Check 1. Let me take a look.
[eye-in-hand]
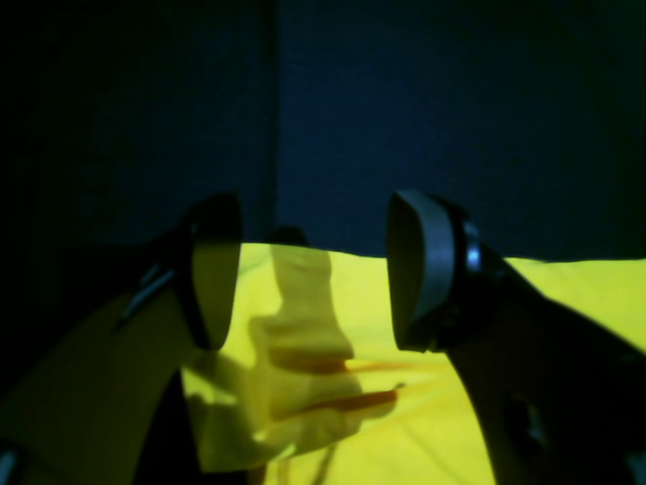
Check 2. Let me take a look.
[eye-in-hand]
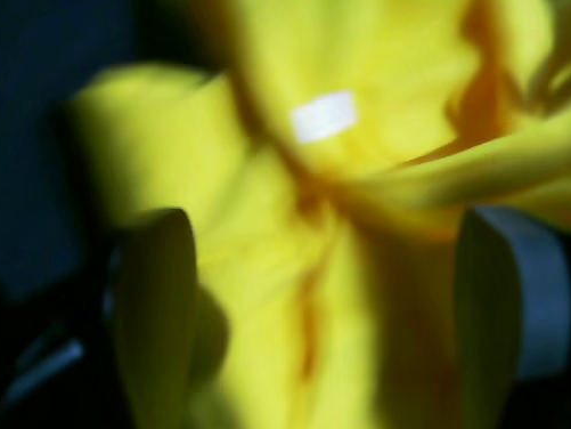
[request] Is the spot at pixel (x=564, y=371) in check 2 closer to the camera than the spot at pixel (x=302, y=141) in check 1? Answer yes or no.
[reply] Yes.
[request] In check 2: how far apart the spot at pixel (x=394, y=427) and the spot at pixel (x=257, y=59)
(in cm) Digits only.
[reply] 12.8
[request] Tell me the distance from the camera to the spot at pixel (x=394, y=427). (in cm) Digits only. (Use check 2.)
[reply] 19.8
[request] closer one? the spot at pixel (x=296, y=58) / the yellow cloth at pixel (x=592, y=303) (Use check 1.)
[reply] yellow cloth at pixel (x=592, y=303)
